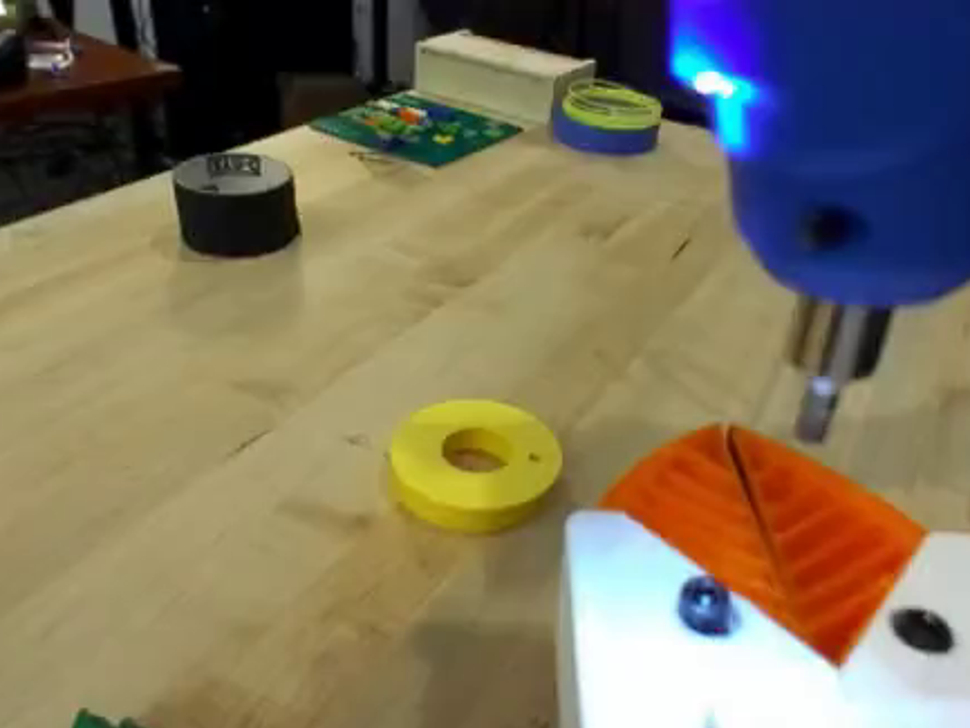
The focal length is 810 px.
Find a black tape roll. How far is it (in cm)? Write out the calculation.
Position in the image: (238, 202)
Opposite edges: (175, 204), (296, 204)
Apparent span = 296 - 175 = 121 px
Real span ≈ 8.4 cm
Depth = focal length × real span / apparent span = 810 × 8.4 / 121 = 56.2 cm
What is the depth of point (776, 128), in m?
0.08
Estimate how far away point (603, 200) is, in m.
0.76
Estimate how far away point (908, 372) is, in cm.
56.2
